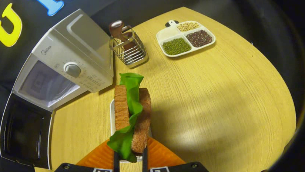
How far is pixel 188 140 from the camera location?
184 mm

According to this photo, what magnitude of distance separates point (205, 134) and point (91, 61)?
0.310 m

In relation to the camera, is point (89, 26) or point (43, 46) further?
point (89, 26)

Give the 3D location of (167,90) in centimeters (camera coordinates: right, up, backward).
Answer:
(3.4, -1.0, -26.0)

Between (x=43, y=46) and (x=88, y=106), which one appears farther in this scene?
(x=88, y=106)

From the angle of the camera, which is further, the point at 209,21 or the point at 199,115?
the point at 209,21

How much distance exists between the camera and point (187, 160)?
0.529 feet

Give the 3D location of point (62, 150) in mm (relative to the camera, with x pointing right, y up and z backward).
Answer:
(-321, -279, -284)

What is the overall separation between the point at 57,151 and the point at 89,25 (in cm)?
57.7

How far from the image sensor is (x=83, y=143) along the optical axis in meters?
0.271

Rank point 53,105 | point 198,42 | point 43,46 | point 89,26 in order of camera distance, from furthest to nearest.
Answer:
point 53,105 > point 89,26 > point 198,42 > point 43,46

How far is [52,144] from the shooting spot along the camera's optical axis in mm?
320

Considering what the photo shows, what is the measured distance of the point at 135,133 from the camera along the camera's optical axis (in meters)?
0.109

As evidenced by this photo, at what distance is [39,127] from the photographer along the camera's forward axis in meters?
0.328

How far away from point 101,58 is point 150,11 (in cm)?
36.5

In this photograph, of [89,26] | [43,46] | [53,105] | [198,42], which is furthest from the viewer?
[53,105]

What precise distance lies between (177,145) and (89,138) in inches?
9.58

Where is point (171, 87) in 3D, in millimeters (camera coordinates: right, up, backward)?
(42, -5, -259)

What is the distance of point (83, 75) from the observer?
0.268 metres

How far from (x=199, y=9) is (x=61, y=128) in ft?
2.945

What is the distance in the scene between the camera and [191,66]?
26.5cm

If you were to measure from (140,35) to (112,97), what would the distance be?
29.4cm

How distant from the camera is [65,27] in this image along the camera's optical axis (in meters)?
0.197
